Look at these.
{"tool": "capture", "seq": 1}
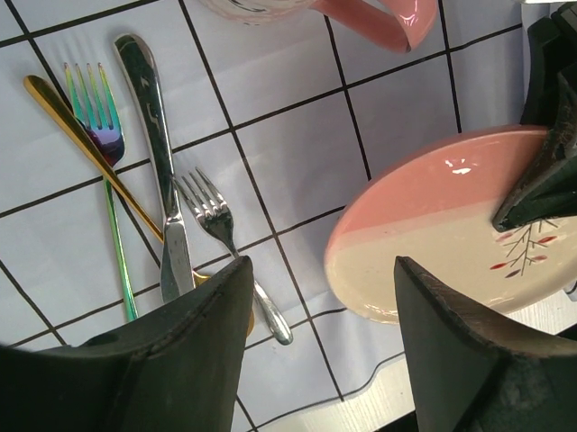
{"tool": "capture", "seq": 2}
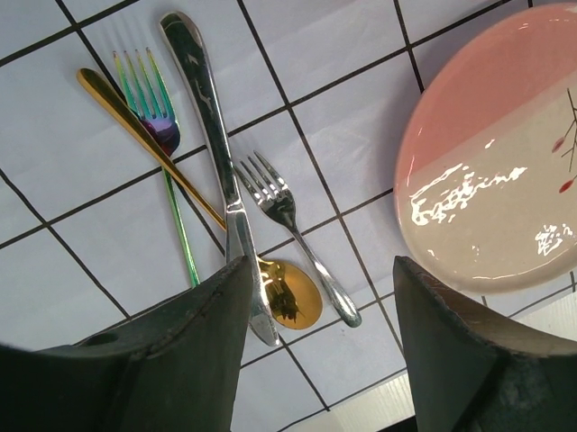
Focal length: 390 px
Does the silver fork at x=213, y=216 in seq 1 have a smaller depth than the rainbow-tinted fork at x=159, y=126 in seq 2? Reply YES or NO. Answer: NO
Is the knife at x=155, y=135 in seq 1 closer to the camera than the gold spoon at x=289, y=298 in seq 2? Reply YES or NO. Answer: YES
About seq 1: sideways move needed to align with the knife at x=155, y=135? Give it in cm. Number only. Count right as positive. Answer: -10.4
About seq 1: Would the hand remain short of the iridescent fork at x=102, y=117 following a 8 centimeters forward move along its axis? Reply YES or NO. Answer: YES
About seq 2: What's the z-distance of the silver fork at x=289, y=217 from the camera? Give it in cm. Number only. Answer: 26.0
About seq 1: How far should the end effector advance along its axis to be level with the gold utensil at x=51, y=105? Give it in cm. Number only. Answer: 10.5
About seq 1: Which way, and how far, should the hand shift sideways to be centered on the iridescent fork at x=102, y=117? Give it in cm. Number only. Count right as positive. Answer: -13.1
